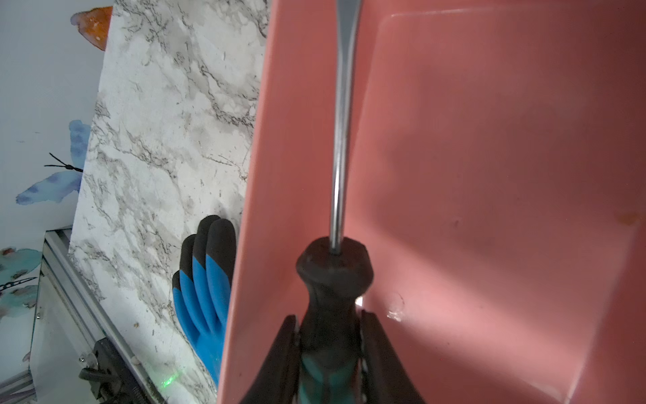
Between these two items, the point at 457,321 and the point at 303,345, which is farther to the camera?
the point at 457,321

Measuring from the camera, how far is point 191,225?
0.215 metres

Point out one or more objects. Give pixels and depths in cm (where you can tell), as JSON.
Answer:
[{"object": "box floor", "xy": [489, 174], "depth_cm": 11.6}, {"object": "screwdriver", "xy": [340, 157]}, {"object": "blue-and-black glove", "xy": [206, 280], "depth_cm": 16.6}]

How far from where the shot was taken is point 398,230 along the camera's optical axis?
13.6 centimetres

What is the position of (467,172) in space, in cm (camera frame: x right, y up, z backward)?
(7.6, 1.4, -12.0)

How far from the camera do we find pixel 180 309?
18.8cm

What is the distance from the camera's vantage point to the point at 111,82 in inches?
10.14

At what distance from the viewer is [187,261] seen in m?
0.185

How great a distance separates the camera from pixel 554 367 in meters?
0.109

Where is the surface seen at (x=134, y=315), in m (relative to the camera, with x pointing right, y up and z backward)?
(-0.224, -0.127, -0.267)

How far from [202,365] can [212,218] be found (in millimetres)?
142

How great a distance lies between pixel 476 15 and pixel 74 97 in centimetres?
47.0

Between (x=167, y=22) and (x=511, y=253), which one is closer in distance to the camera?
(x=511, y=253)

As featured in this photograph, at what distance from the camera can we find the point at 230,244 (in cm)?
16.8

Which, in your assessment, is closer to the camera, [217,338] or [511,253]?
[511,253]

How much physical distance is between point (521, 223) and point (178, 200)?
10.38 inches

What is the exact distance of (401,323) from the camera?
13.9 centimetres

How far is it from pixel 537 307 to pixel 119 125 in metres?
0.388
